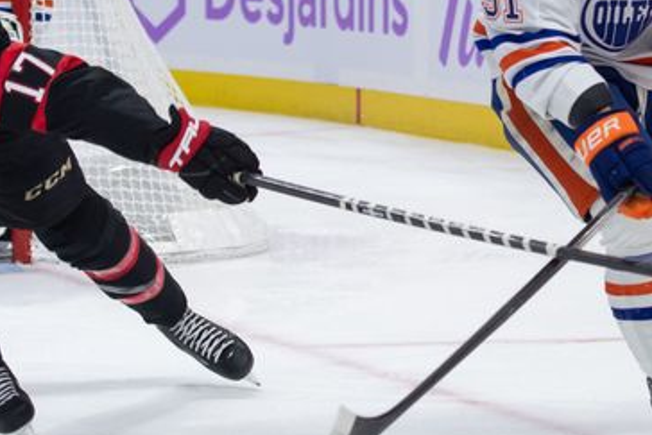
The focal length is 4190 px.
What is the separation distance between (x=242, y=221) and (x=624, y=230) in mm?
4368

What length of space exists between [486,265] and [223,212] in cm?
72

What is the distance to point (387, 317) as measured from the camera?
8866 mm

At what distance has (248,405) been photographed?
23.9ft

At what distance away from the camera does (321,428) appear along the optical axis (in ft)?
22.8

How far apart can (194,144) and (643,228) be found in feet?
2.28

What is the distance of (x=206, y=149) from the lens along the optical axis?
633 centimetres

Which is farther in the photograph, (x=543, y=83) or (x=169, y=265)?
(x=169, y=265)

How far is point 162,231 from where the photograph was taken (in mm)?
10304

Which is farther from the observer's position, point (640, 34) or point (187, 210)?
point (187, 210)

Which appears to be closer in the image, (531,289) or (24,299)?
(531,289)

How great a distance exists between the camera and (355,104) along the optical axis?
1566 centimetres

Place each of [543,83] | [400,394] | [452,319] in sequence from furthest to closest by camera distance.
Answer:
[452,319]
[400,394]
[543,83]

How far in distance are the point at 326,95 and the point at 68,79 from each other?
9.61 meters

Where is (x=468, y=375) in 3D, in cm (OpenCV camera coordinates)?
(26, 29, 773)

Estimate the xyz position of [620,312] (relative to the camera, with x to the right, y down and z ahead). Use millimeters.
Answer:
(444, 143, 6317)

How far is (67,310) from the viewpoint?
9041mm

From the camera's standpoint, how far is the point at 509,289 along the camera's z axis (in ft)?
31.5

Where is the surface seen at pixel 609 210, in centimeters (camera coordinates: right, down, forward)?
(41, -1, 603)

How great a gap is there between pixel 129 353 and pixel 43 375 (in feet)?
1.19

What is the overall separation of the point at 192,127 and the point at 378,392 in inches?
48.7

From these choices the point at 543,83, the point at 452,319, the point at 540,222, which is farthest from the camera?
the point at 540,222

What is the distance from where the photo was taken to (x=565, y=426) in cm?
693
